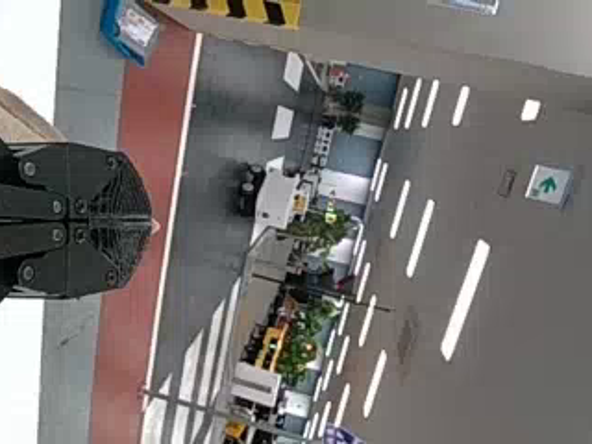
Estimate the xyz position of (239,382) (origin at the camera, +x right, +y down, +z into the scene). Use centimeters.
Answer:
(-105.1, 297.5, 741.4)

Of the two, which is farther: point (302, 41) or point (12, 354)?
point (302, 41)

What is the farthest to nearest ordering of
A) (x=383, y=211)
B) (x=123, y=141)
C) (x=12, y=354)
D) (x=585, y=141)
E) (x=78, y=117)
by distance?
(x=383, y=211)
(x=585, y=141)
(x=123, y=141)
(x=78, y=117)
(x=12, y=354)

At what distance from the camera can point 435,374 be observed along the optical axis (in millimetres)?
4308

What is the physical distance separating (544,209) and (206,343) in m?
4.10

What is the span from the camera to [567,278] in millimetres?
2546

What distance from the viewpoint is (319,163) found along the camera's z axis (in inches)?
567.44

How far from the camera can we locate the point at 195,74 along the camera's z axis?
2.88 meters

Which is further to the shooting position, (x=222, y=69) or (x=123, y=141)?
(x=222, y=69)

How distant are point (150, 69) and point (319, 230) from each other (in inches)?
276.63

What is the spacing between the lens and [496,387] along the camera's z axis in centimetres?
304.5

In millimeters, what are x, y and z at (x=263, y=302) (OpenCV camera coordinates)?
(-784, 1936, 9643)

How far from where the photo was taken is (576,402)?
222.0 cm

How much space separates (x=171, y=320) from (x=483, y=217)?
321.4 centimetres

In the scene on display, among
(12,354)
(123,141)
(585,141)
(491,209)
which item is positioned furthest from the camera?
(491,209)

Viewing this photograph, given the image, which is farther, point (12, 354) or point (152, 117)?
point (152, 117)

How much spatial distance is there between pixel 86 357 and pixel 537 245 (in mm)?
3116

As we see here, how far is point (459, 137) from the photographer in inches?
219.14

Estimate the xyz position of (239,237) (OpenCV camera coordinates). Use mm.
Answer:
(-817, 227, 5781)

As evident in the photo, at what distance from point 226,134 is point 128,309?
2.01 m

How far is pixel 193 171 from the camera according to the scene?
3.32 metres

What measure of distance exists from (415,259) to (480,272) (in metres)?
2.47

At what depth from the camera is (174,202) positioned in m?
3.04
